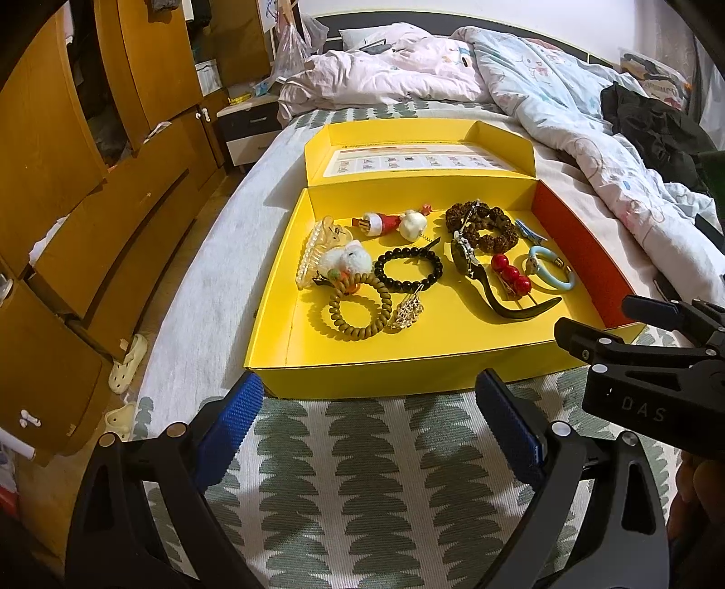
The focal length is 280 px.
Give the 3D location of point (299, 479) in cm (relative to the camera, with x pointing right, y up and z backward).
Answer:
(-4.9, -13.8, -17.4)

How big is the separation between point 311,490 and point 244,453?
0.06m

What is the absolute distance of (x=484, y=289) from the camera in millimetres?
238

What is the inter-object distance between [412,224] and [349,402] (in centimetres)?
19.2

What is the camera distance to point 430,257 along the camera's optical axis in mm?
286

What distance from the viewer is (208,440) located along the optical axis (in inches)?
2.57

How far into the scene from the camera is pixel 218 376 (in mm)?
228

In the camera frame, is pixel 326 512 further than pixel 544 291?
No

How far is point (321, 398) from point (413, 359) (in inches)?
3.55

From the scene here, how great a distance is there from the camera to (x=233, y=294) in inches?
11.44

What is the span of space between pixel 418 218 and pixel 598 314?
0.746 feet

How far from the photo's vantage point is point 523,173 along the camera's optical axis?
332 millimetres

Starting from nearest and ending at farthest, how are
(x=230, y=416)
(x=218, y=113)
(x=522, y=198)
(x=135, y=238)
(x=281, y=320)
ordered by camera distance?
1. (x=230, y=416)
2. (x=281, y=320)
3. (x=522, y=198)
4. (x=135, y=238)
5. (x=218, y=113)

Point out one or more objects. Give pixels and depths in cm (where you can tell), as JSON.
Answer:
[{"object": "light blue bangle", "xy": [551, 267]}, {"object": "open yellow box", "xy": [453, 362], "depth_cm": 16.8}, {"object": "olive coil hair tie", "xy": [356, 311]}, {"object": "white plush clip", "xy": [351, 259], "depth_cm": 25.3}, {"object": "red bead hairpin", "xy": [510, 272], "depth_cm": 24.4}, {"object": "black bead bracelet", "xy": [408, 270]}]

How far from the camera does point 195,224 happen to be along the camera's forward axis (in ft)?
3.89

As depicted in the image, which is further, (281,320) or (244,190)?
(244,190)

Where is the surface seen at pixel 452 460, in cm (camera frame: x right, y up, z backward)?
(6.6, -12.3, -17.5)

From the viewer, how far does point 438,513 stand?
0.15 metres
